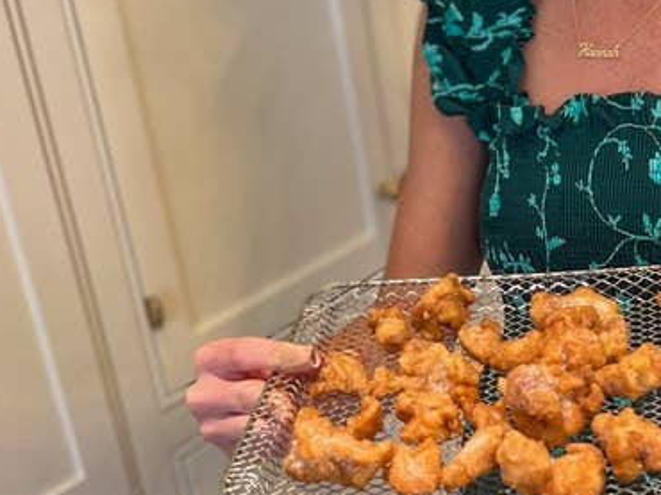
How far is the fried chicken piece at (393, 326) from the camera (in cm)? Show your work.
Edges: (391, 304), (391, 353)
True size ≈ 3.8 cm
Apparent size = 353 − 304 = 49 px
Focal length ≈ 1050 px
Depth = focal length × true size ÷ apparent size = 1050 × 3.8 ÷ 49 = 81.4 cm
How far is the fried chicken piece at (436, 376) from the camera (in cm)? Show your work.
Edges: (398, 355), (480, 385)
True size ≈ 6.3 cm
Apparent size = √((480 − 398)² + (385 − 355)²) = 87 px
Depth = focal length × true size ÷ apparent size = 1050 × 6.3 ÷ 87 = 76.0 cm
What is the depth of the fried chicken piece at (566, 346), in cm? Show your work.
Edges: (535, 333), (603, 346)
True size ≈ 4.9 cm
Apparent size = √((603 − 535)² + (346 − 333)²) = 69 px
Depth = focal length × true size ÷ apparent size = 1050 × 4.9 ÷ 69 = 74.6 cm
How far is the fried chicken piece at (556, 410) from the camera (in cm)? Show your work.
Edges: (500, 382), (589, 422)
True size ≈ 6.6 cm
Apparent size = √((589 − 500)² + (422 − 382)²) = 98 px
Depth = focal length × true size ÷ apparent size = 1050 × 6.6 ÷ 98 = 70.7 cm
